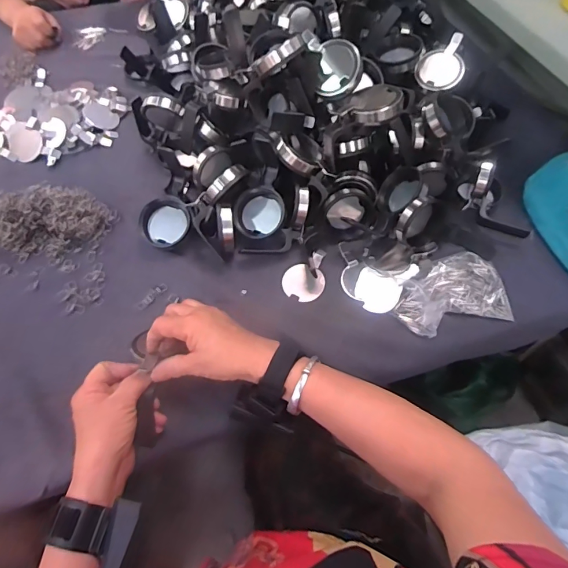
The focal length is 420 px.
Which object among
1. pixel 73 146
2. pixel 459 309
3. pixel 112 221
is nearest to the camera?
pixel 459 309

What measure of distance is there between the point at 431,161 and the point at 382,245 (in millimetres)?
141

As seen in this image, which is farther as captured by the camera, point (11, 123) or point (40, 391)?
point (11, 123)

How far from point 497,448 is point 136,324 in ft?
1.49

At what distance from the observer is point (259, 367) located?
0.41m

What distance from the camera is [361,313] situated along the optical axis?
21.44 inches

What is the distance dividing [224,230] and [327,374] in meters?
0.23

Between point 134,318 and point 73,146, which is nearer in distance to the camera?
point 134,318

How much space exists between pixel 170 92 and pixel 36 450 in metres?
0.59

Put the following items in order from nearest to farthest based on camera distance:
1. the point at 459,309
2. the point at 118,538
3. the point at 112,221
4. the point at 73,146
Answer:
the point at 118,538
the point at 459,309
the point at 112,221
the point at 73,146

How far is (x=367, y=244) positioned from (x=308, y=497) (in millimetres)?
333

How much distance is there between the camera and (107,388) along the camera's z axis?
16.93 inches

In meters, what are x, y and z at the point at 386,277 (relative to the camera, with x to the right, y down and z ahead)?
(0.133, -0.009, 0.552)

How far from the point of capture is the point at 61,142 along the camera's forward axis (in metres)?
0.68

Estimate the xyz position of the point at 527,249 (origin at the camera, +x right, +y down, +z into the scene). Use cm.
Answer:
(34.8, -5.0, 60.5)

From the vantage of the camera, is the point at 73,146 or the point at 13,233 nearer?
the point at 13,233

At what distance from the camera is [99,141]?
0.70 metres

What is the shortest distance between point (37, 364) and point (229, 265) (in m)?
0.26

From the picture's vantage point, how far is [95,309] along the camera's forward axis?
53.7 cm

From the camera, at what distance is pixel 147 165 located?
2.271ft

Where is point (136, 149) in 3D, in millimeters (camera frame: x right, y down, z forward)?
(-247, -226, 709)

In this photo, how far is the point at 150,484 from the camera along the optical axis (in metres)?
0.85

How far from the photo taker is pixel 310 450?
0.53m
